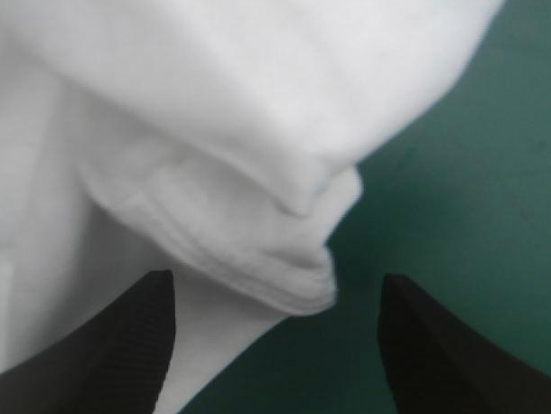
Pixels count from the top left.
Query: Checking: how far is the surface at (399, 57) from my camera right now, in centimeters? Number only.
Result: 11.9
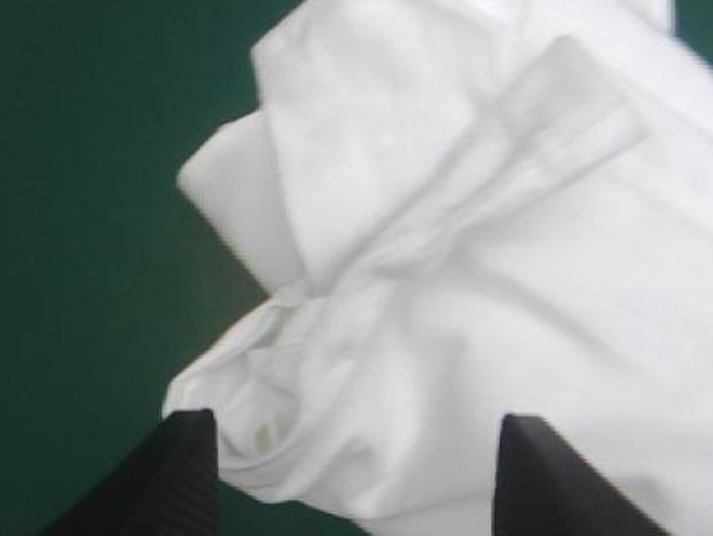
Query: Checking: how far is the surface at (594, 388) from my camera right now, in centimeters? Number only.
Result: 22.8
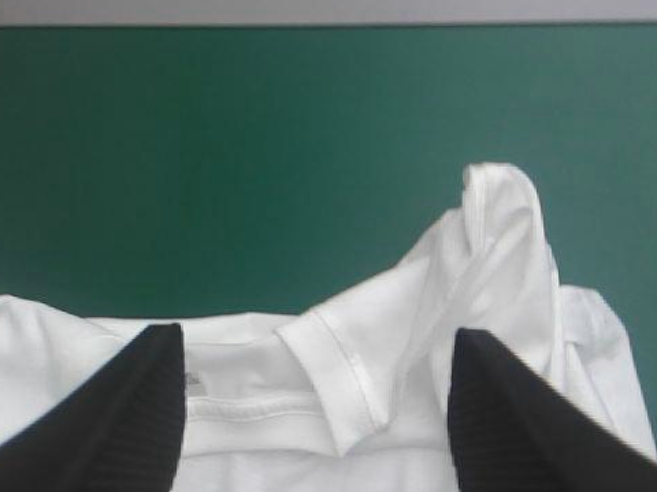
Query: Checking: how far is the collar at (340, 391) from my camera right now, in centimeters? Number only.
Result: 31.9
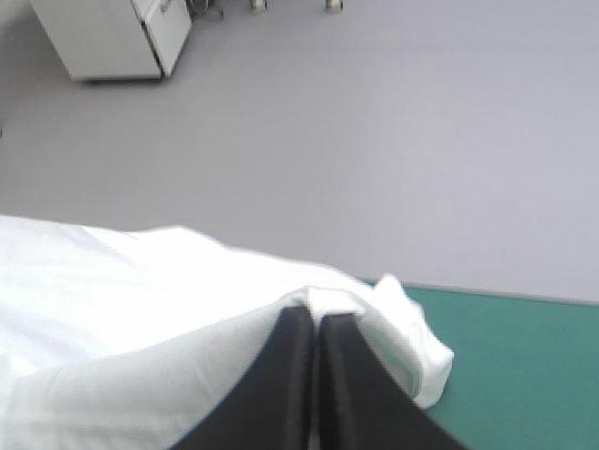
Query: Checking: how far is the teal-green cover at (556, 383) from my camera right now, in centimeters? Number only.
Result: 45.4
